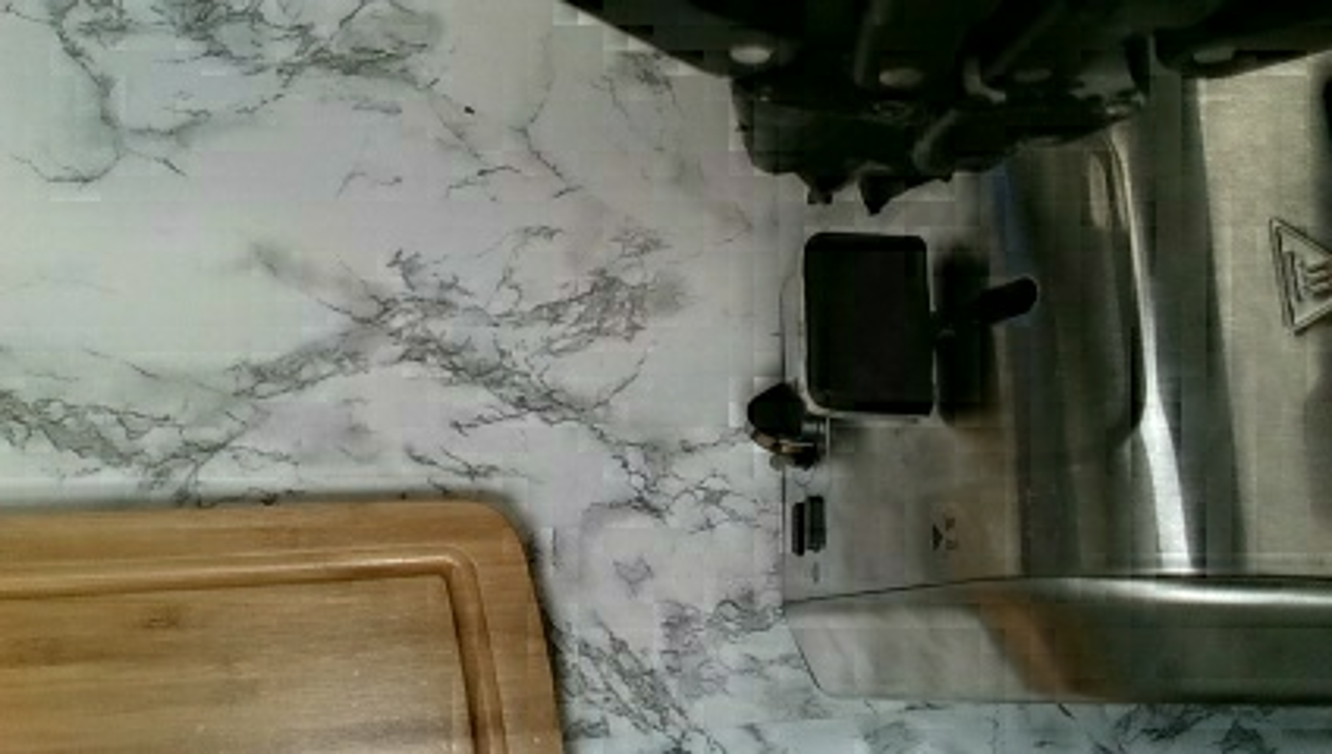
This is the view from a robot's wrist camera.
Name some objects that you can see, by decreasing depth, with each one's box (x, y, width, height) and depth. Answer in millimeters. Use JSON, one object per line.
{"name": "wooden cutting board", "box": [0, 503, 559, 251], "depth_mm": 291}
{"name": "stainless steel appliance", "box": [751, 57, 581, 644], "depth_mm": 178}

